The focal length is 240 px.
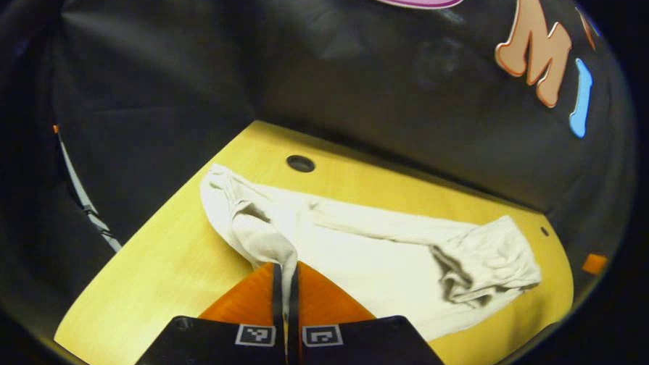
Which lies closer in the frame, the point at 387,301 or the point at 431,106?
the point at 387,301

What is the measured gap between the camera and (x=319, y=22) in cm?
26.3

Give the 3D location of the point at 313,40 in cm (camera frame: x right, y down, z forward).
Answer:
(-0.8, -24.1, 28.8)

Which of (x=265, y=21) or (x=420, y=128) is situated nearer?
(x=265, y=21)

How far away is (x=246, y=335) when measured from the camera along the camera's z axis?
6.4 centimetres

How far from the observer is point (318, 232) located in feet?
0.885

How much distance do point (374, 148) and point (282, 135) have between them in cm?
19.6

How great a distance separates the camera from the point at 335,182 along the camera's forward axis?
39.8cm

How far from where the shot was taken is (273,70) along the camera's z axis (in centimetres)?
34.8

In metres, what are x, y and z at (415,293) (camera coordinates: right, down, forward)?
(0.110, 0.148, 0.229)

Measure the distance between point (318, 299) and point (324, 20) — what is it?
369mm

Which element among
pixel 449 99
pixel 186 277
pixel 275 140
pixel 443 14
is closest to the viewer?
pixel 186 277

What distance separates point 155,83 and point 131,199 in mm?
338

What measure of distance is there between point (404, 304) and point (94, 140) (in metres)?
0.619

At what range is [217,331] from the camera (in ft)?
0.207

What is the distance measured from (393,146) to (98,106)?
23.66 inches

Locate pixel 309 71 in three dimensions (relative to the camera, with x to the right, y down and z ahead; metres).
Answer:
(-0.020, -0.205, 0.338)

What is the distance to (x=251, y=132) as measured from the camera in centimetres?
45.0

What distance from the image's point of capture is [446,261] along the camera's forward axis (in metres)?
0.265

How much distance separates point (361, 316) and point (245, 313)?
0.052 meters

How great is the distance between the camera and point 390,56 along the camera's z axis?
0.977ft

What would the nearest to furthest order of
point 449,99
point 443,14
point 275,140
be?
point 443,14, point 449,99, point 275,140
